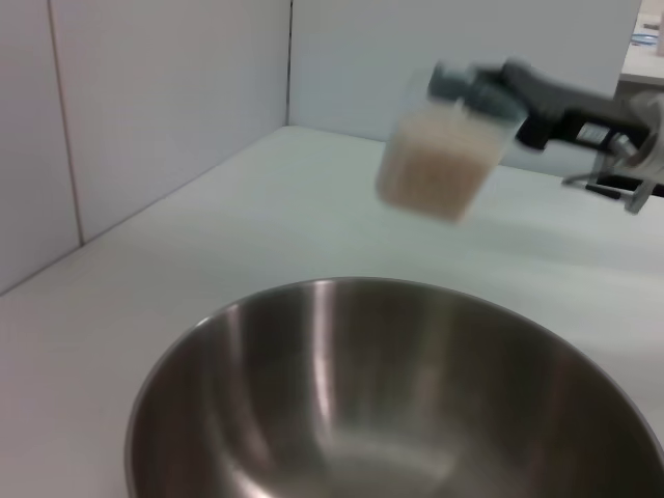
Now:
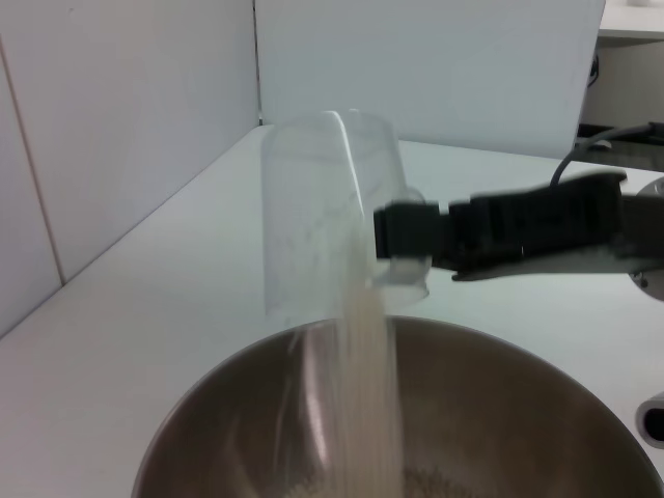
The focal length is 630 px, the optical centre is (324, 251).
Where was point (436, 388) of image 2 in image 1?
[440, 358]
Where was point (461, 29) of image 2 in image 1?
[490, 45]
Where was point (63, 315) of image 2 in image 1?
[79, 272]
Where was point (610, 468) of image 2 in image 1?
[609, 437]
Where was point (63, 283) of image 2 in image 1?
[82, 244]
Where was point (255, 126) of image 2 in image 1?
[281, 125]
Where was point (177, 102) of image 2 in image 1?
[209, 87]
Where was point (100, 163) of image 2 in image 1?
[130, 133]
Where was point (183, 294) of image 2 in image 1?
[197, 264]
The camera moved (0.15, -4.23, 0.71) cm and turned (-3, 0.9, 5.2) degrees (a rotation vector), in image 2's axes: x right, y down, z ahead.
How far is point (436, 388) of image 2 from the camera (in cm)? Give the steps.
Same point in image 1: (440, 358)
Lens distortion: small
With the camera's turn undone = (440, 358) rotated by (3, -0.9, -5.2) degrees = (437, 314)
Shift in y = 314 - 388 = -74 px
Pixels from centre = 314 - 251 = 63 px
Depth = (focal length × move down - pixels from centre × move ahead) / shift = (630 × (-4.23) - 63 × 0.71) / (-74) = (-2664.9 - 44.73) / (-74) = -2709.63 / (-74) = 36.6 cm
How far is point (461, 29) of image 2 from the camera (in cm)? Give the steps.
Same point in image 1: (490, 45)
Lens distortion: small
With the camera's turn undone = (490, 45) rotated by (3, -0.9, -5.2) degrees = (461, -5)
Shift in y = -5 - 29 = -34 px
Pixels from centre = -5 - 251 = -256 px
Depth = (focal length × move down - pixels from centre × move ahead) / shift = (630 × (-4.23) - (-256) × 0.71) / (-34) = (-2664.9 - (-181.76)) / (-34) = -2483.14 / (-34) = 73.0 cm
